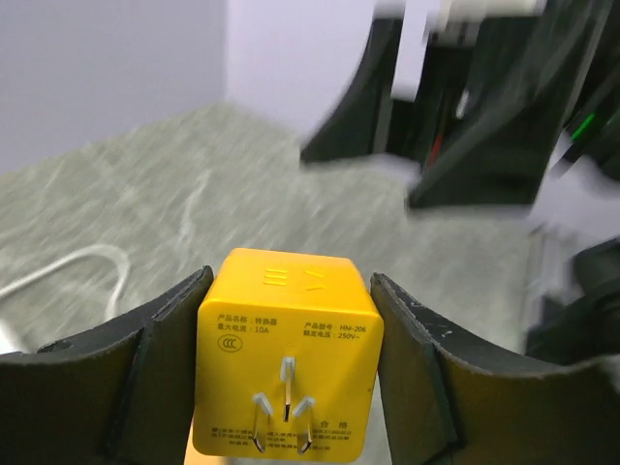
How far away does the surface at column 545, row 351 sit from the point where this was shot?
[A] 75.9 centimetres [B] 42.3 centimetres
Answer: B
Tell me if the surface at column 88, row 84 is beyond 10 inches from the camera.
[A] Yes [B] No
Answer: A
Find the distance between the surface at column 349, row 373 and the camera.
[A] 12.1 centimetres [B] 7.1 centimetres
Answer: A
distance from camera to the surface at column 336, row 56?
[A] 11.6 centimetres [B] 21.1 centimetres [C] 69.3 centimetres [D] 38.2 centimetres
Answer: C
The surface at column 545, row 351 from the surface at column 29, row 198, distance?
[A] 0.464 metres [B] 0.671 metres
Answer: B
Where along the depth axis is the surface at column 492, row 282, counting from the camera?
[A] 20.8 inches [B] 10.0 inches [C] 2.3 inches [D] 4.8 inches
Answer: A
